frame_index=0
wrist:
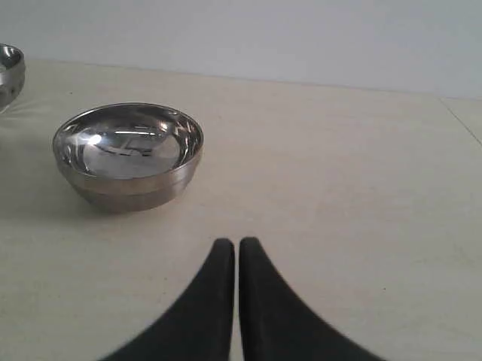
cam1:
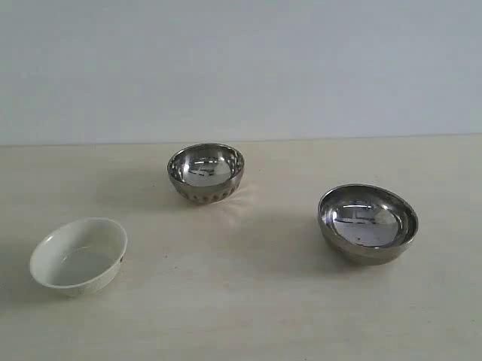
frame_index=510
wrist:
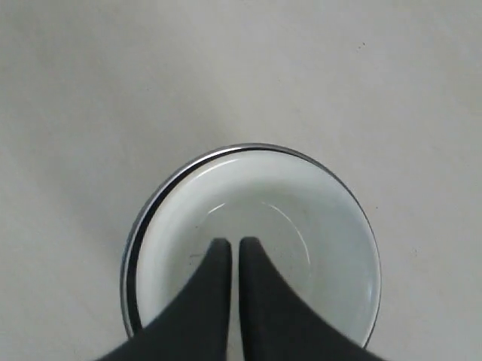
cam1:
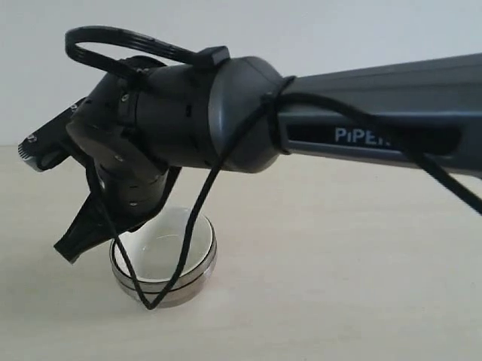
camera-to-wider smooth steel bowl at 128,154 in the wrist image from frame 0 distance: 42.7 centimeters
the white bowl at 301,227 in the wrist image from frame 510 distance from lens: 23.4 centimeters
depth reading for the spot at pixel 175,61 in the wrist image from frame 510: 28.7 centimeters
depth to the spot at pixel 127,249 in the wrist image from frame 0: 32.6 centimeters
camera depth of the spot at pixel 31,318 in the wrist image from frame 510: 22.3 centimeters
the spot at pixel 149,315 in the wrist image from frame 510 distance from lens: 17.4 centimeters
